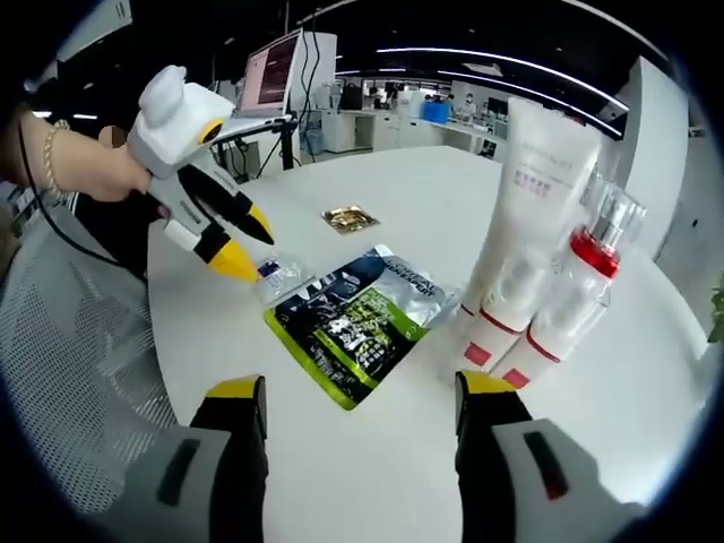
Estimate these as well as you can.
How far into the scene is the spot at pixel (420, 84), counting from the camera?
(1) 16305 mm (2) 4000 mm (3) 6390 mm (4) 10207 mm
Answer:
(2) 4000 mm
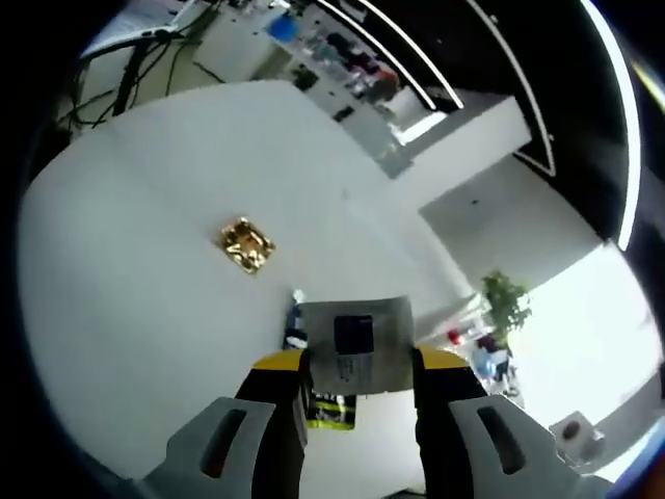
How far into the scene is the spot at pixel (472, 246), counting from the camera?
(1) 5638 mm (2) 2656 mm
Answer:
(2) 2656 mm
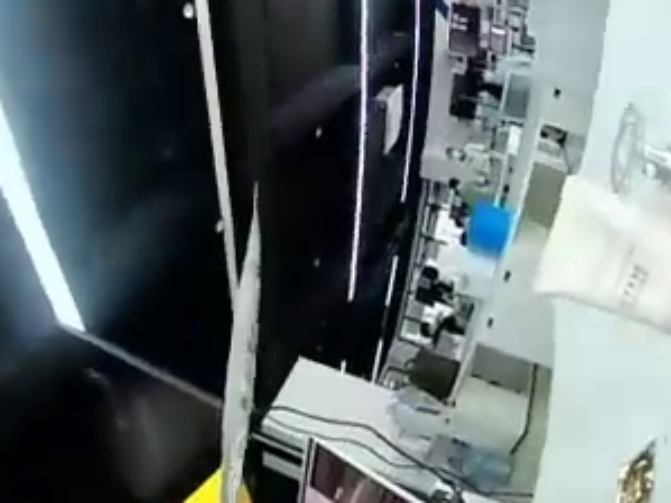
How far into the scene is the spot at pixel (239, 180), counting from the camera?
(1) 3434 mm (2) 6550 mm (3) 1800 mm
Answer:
(1) 3434 mm
